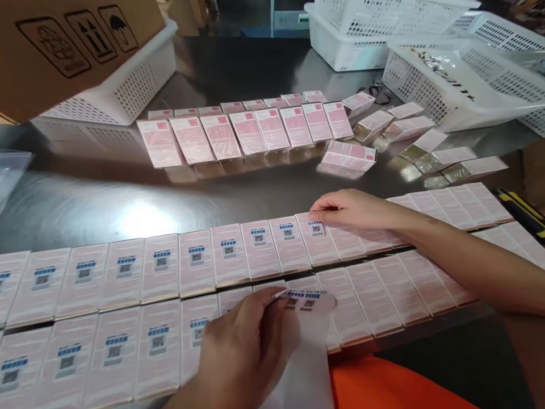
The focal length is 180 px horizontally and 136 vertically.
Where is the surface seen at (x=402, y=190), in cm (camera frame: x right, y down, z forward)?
(34.3, -4.9, 44.2)

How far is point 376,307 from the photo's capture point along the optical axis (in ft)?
0.731

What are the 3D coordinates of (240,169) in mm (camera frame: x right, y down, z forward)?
(-69, -103, 402)

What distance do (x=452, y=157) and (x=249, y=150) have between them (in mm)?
421

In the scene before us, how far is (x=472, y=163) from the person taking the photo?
33.9 centimetres

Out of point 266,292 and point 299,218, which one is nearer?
point 266,292

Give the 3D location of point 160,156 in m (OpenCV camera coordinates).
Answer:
(-0.195, -0.114, 0.330)

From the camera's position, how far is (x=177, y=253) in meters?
0.254

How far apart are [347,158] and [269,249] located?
0.277m

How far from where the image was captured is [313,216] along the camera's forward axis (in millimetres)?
255

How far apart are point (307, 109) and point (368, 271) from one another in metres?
0.406

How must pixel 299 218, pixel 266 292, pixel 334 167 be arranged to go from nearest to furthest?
pixel 266 292, pixel 299 218, pixel 334 167

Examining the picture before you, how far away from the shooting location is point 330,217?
233mm

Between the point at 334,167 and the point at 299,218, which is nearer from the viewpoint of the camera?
the point at 299,218

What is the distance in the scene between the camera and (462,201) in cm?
29.9

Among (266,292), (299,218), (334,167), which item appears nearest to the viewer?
(266,292)

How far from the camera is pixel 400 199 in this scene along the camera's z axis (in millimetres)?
298

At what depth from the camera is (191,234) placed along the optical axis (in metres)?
0.266

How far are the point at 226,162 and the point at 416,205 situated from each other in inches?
15.06

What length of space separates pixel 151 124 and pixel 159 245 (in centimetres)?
26.2

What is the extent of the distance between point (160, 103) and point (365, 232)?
63.9 centimetres

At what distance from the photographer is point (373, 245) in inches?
10.22

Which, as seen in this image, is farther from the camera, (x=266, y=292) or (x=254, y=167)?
(x=254, y=167)
